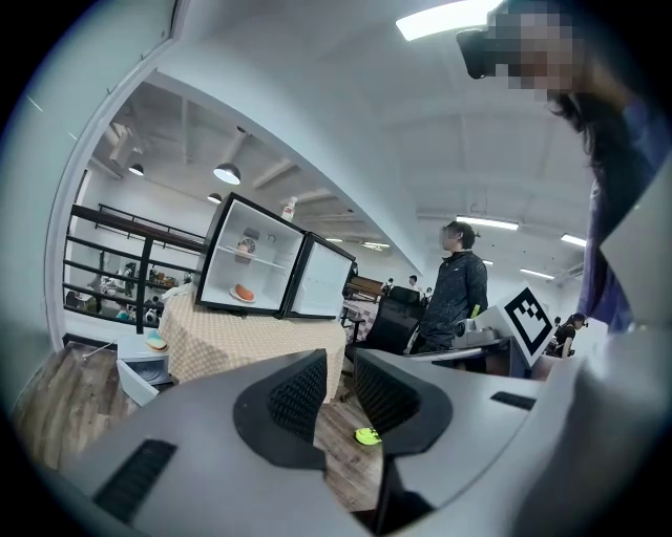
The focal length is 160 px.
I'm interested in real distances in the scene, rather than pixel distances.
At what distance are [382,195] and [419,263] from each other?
3.293 meters

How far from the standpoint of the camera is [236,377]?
0.062 meters

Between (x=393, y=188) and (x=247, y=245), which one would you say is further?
(x=393, y=188)

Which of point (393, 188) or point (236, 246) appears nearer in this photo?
point (236, 246)

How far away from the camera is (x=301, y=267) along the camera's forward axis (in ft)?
2.634

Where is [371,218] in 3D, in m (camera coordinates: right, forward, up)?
(0.573, 2.618, 0.885)

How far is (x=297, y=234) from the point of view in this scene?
2.650 feet

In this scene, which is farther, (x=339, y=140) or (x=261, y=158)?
(x=261, y=158)

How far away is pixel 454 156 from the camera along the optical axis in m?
2.089

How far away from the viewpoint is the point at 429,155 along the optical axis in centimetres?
229.5

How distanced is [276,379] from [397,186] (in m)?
3.823

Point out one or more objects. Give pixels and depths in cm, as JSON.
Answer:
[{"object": "fridge", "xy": [257, 269], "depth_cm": 87.9}]

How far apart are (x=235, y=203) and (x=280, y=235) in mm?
381

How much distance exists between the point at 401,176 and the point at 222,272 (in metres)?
3.624

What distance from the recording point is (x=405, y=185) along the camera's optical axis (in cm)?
323.3

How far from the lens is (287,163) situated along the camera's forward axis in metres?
3.269

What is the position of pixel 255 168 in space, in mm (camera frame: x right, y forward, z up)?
(-2200, 3549, 2737)

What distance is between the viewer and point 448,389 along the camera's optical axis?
51mm
